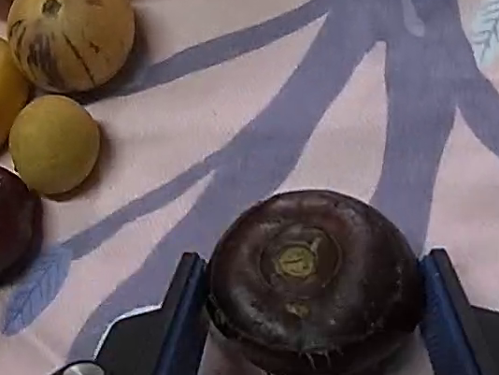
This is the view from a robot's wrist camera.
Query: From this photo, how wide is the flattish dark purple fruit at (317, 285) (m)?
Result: 0.042 meters
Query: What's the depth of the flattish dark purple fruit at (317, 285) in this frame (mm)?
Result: 106 millimeters
